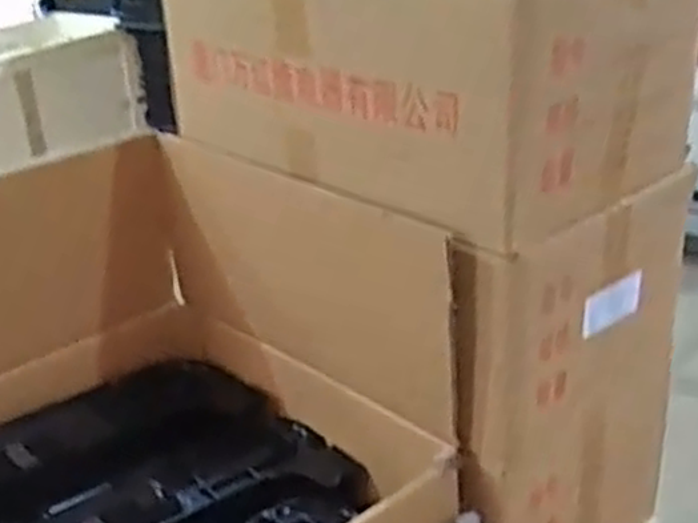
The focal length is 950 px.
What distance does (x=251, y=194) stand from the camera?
1.206 m

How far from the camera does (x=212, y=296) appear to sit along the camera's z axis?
1.314 m

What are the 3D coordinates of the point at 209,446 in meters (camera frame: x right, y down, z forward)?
(-0.178, 0.236, 1.211)

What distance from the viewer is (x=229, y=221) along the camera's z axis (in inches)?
49.31

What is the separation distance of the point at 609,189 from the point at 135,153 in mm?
601

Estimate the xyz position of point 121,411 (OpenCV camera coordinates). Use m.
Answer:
(-0.298, 0.197, 1.240)

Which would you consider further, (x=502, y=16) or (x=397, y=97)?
(x=397, y=97)

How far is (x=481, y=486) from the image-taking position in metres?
1.054

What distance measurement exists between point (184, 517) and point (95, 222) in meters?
0.401

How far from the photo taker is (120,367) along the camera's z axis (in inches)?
50.87

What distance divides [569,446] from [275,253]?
43.0 centimetres

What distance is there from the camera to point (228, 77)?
1.115 metres

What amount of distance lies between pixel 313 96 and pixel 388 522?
454 mm

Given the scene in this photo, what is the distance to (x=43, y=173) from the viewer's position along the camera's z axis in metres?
1.162

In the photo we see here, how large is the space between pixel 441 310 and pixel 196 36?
45.2 centimetres

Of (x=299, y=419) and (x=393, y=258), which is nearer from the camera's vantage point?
(x=393, y=258)

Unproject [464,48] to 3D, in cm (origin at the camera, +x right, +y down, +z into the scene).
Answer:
(10.5, -19.4, 87.4)

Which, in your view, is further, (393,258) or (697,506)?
(697,506)

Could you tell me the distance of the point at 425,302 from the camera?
3.304 ft

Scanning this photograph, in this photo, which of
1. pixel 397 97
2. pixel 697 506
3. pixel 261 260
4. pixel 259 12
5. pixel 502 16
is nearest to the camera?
pixel 502 16

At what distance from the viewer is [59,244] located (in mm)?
1212

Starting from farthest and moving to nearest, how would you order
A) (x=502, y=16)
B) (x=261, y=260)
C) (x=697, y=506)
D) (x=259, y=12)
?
(x=697, y=506)
(x=261, y=260)
(x=259, y=12)
(x=502, y=16)

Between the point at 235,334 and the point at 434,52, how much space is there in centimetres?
56.0
